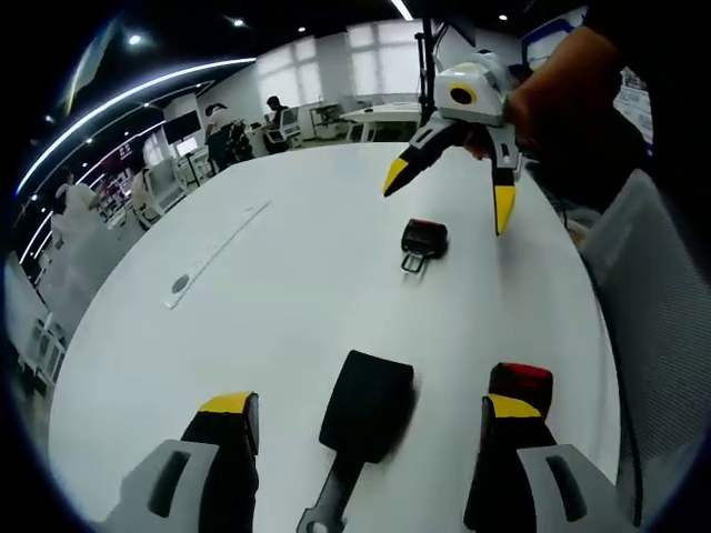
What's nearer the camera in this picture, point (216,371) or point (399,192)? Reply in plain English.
I'd say point (216,371).

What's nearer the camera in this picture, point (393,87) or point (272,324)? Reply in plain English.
I'd say point (272,324).

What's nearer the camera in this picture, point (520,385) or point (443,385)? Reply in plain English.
I'd say point (520,385).

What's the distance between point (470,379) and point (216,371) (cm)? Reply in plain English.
Looks like 24.1 cm.

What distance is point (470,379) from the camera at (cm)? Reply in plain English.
I'd estimate 16.8 cm.

